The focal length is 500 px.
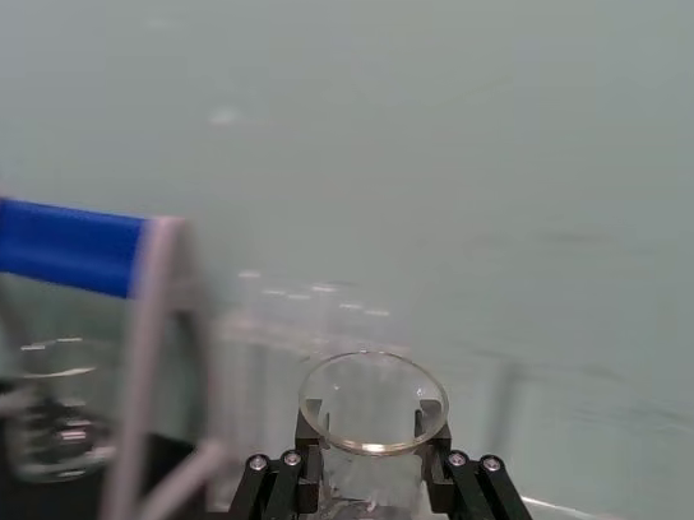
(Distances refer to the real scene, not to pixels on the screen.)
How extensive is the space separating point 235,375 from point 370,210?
189 mm

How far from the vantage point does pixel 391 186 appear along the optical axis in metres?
0.425

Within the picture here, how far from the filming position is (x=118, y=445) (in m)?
0.405

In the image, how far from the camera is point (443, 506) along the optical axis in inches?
5.47

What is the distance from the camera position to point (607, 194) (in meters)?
0.365

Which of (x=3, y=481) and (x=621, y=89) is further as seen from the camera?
(x=3, y=481)

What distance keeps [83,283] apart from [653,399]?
18.68 inches

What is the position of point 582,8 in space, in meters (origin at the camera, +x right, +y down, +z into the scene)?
(0.164, -0.176, 0.348)

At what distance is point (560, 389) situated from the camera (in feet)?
1.332

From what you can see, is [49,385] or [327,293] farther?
[49,385]

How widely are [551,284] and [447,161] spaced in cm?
12.8

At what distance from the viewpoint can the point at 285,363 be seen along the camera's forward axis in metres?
0.494

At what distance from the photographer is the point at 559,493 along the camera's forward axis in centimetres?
42.2

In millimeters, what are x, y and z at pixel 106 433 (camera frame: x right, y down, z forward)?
(-256, 186, 531)

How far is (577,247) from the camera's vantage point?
14.96 inches

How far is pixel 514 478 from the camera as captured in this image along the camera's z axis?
0.434 meters

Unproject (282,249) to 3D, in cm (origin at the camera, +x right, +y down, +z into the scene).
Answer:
(-6.1, -1.0, 47.8)

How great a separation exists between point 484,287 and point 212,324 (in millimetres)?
251

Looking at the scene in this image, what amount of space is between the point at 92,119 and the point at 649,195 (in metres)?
0.526

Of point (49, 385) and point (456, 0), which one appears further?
point (49, 385)

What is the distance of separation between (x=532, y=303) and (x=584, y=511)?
0.604ft
